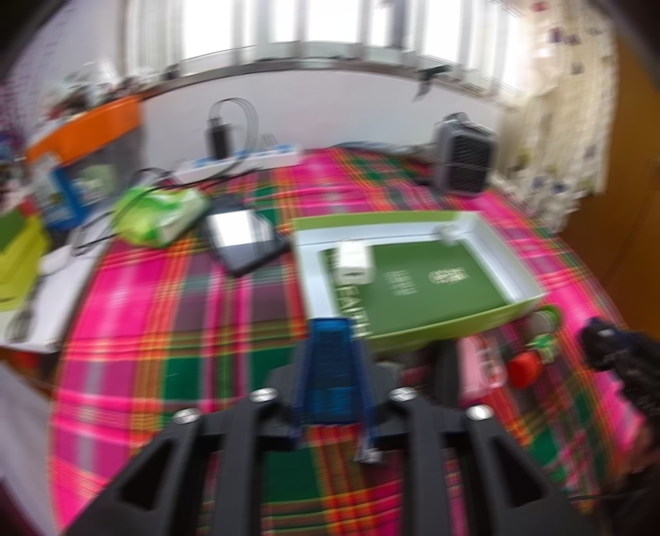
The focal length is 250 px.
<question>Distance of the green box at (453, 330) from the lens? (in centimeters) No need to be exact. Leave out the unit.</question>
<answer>17</answer>
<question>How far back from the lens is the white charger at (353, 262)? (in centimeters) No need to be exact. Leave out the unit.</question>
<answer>22</answer>
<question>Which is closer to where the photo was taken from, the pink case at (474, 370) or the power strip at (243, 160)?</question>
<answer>pink case</answer>
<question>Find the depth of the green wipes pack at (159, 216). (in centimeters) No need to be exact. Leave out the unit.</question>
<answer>24</answer>
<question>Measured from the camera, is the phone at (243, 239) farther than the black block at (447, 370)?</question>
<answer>Yes</answer>
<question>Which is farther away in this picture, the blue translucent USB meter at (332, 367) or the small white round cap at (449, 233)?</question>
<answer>small white round cap</answer>
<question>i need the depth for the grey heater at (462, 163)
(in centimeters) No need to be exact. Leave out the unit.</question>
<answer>33</answer>
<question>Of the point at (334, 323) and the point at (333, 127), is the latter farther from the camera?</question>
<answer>Yes</answer>
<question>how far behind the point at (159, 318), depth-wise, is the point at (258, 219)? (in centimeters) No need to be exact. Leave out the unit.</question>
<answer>9</answer>
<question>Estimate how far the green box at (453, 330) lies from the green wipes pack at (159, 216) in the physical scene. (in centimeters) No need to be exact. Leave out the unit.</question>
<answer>32</answer>
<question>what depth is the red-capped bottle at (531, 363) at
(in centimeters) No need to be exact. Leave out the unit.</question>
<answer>14</answer>
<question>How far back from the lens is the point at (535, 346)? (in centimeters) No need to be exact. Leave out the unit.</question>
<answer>16</answer>
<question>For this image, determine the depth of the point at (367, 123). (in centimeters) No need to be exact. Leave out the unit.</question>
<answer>52</answer>
